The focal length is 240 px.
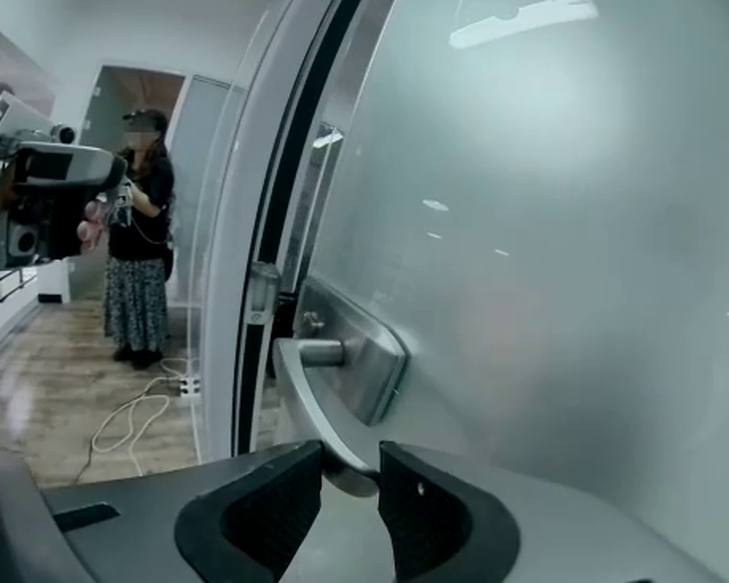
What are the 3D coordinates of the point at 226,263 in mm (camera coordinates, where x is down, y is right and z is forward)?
(-32, -140, 224)

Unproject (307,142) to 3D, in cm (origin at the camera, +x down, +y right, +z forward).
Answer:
(-16.3, -5.8, 24.0)

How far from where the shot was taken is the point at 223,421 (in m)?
0.26

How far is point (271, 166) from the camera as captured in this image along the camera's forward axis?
8.96 inches

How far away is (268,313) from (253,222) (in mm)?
104

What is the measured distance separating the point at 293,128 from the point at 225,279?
174 millimetres

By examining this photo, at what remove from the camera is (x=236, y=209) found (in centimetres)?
21.6

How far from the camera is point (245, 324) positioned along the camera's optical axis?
257 millimetres

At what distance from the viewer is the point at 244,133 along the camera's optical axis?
0.20m

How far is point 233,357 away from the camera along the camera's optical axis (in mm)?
249

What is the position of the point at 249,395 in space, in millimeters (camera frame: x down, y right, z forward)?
(141, -158, 286)

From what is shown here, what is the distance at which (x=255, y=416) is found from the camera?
0.30 metres

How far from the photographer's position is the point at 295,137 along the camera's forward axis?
0.756 ft

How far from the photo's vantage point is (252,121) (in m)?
0.20
